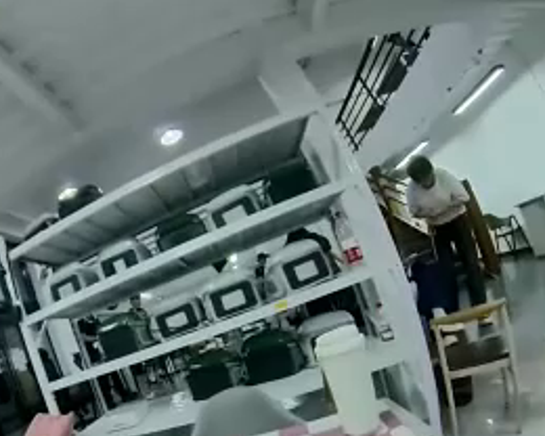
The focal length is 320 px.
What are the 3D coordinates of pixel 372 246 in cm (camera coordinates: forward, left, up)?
(185.7, -54.4, -13.6)

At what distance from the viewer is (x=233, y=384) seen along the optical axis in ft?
5.04

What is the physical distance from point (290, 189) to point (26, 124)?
1959 mm

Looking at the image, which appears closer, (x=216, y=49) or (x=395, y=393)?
(x=395, y=393)

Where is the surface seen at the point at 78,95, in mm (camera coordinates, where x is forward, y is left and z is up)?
(2125, 1312, 1009)

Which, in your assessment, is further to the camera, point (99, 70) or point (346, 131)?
point (346, 131)

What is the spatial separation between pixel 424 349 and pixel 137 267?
58.47 inches

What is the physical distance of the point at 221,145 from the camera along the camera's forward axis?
172.0 cm

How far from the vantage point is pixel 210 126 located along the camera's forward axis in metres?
3.28

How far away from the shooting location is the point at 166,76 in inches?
97.28

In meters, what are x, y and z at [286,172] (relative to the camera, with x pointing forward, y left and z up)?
(1.921, -0.078, 0.250)

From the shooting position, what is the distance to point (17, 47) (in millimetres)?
1509

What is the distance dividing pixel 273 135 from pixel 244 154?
191mm

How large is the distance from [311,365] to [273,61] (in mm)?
2108

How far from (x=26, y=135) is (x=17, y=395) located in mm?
4813

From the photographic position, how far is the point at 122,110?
238.5 centimetres

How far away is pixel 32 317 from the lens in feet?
4.44

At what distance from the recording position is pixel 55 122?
2003 mm

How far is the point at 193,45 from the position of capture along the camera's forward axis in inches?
94.51

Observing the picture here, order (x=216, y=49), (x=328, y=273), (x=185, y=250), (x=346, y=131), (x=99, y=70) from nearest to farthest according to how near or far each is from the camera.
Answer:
(x=185, y=250), (x=328, y=273), (x=99, y=70), (x=216, y=49), (x=346, y=131)

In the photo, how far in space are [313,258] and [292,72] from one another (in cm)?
143.4

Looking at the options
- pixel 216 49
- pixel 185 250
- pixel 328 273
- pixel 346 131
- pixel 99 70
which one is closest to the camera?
pixel 185 250

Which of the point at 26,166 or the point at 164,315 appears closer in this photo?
the point at 164,315
